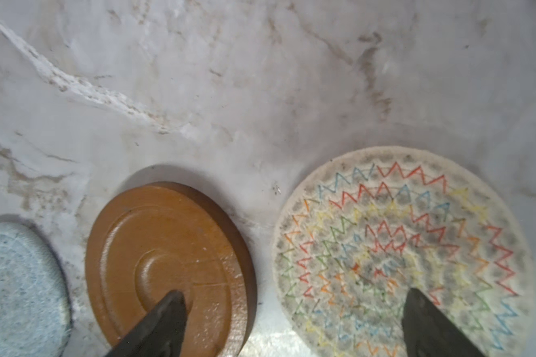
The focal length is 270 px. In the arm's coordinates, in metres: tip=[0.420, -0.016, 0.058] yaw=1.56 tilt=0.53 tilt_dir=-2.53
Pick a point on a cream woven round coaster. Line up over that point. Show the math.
Cream woven round coaster: pixel (403, 252)
Where the gripper would land: (315, 259)
Gap right in the image ≈ 0.038 m
Gap up in the image ≈ 0.007 m
Image right, in the arm's axes = (cos(yaw), sin(yaw)) = (cos(1.56), sin(1.56)) = (0.011, 1.000)
Image up, in the arm's axes = (-sin(yaw), cos(yaw)) = (-1.000, 0.011)
Move = gap right × image right + gap up × image up = 0.038 × (0.011, 1.000) + 0.007 × (-1.000, 0.011) = (-0.007, 0.038) m
Target = tip + move = (0.420, -0.016) + (-0.007, 0.038) = (0.413, 0.022) m
Length of the move = √((-0.007)² + 0.038²) = 0.039 m
Already lined up (within 0.02 m)? 0.039 ≥ 0.02, so no
